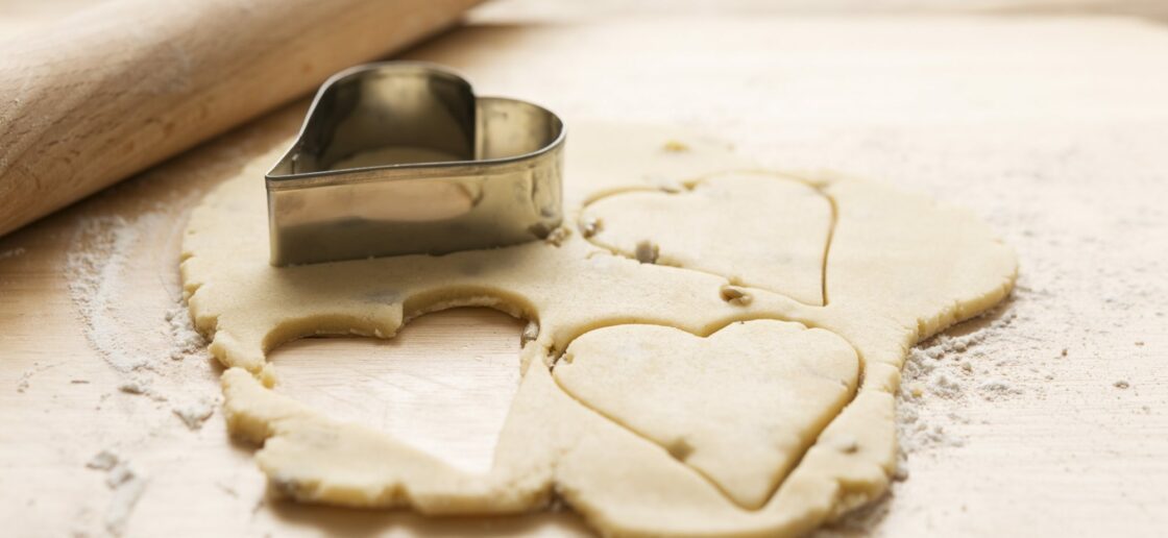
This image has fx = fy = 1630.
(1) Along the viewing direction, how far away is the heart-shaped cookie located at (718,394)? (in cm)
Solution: 32.7 centimeters or so.
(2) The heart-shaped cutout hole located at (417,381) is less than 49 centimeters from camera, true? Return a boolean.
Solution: True
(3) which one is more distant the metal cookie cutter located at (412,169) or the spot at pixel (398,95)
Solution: The spot at pixel (398,95) is more distant.
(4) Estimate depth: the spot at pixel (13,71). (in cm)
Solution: I'd say 38.7 centimeters.
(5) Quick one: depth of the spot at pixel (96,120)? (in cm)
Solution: Looks like 39.7 centimeters.
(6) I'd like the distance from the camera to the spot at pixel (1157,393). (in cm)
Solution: Estimated at 34.6 centimeters.
